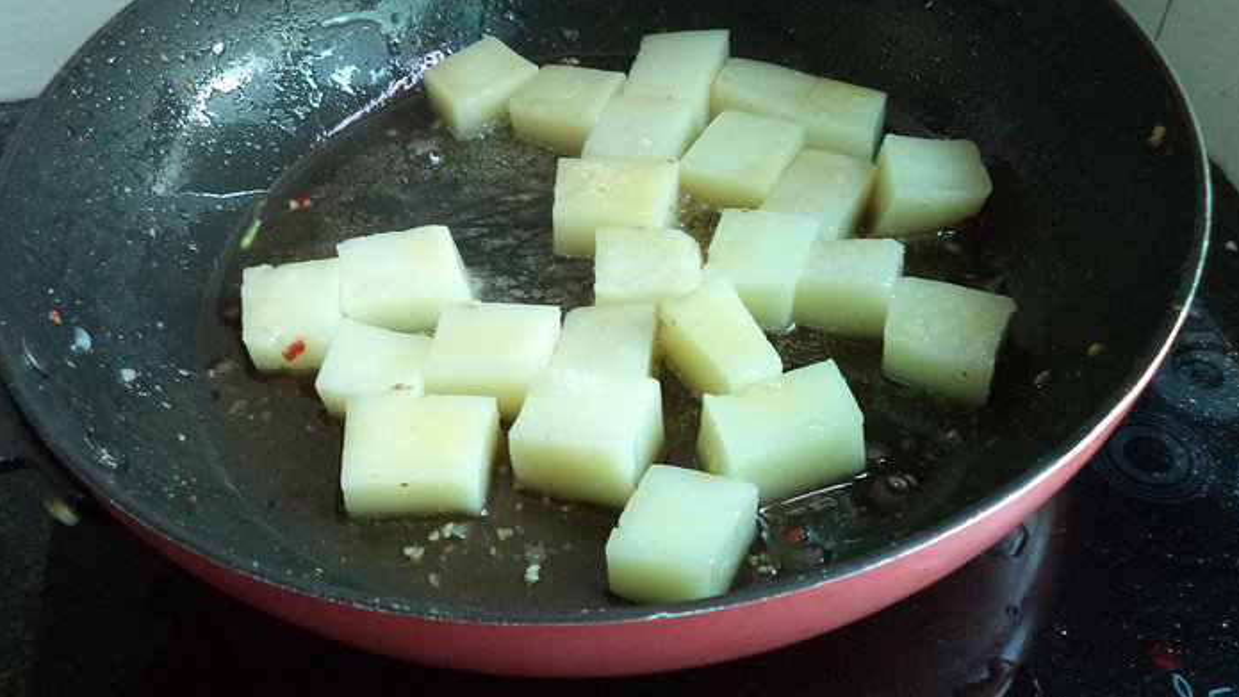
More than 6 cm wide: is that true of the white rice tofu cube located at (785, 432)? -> no
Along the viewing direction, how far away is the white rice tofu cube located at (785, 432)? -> 33.4 cm
